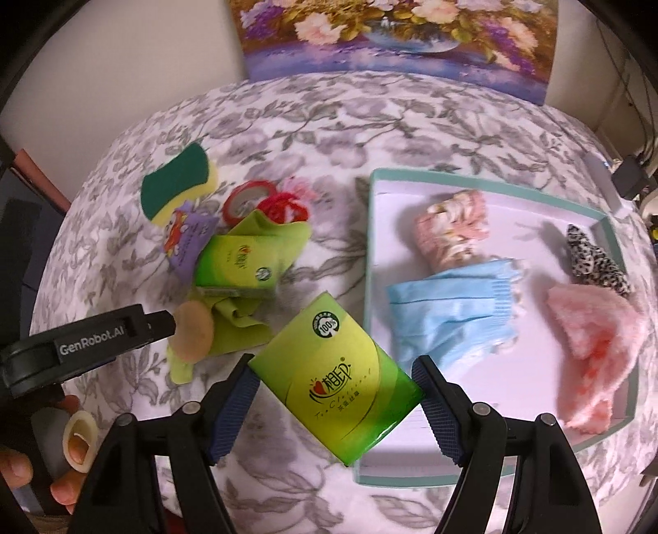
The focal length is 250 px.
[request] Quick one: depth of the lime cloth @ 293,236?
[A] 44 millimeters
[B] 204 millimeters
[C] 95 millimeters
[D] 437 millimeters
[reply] B
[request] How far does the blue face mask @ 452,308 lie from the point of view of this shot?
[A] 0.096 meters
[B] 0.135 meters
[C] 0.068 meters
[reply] B
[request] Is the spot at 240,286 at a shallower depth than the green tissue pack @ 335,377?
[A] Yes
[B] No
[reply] B
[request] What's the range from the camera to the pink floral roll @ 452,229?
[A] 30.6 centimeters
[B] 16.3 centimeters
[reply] B
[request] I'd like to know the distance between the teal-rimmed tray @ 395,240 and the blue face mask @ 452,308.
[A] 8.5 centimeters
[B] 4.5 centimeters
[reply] A
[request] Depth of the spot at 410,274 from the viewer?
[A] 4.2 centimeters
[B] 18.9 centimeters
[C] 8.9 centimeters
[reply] B
